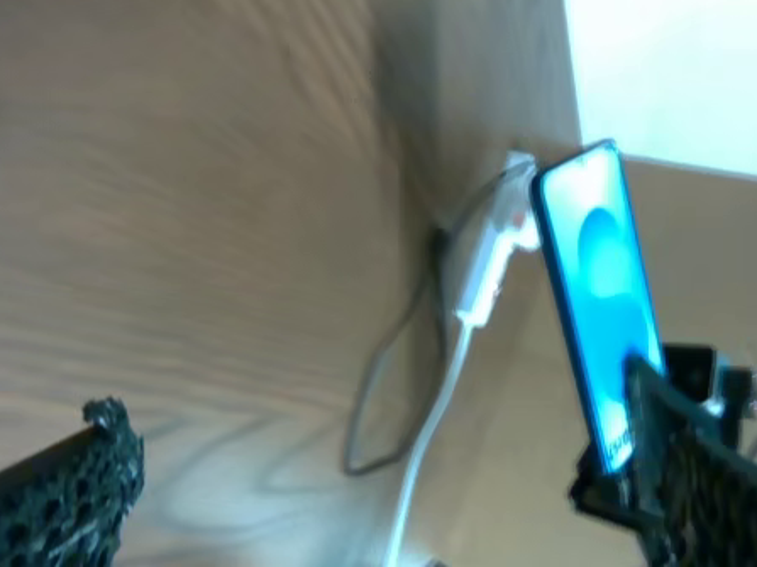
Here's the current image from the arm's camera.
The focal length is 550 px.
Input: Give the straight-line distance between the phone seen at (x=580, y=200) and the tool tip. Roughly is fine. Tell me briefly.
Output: The phone seen at (x=580, y=200) sits 20 cm from the gripper's fingertips.
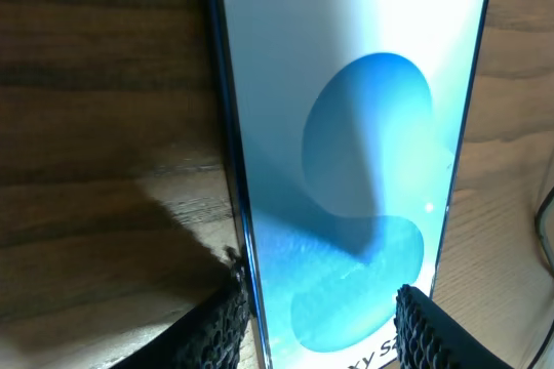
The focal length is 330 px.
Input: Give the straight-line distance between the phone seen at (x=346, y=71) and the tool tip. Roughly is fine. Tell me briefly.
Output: The phone seen at (x=346, y=71) sits 6 cm from the gripper's fingertips.
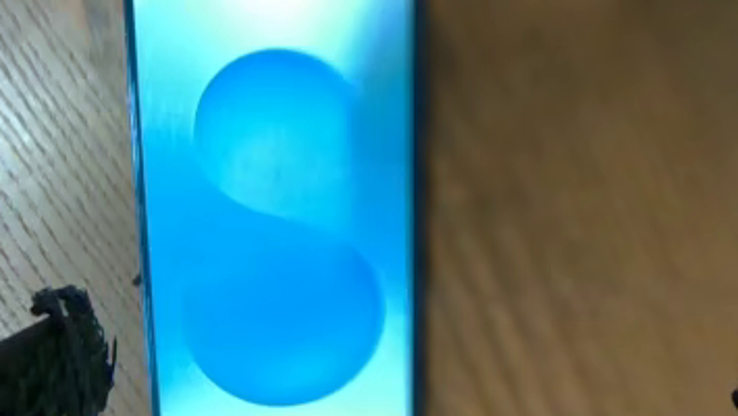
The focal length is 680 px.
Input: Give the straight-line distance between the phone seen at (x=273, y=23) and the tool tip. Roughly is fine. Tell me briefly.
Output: The phone seen at (x=273, y=23) sits 11 cm from the gripper's fingertips.
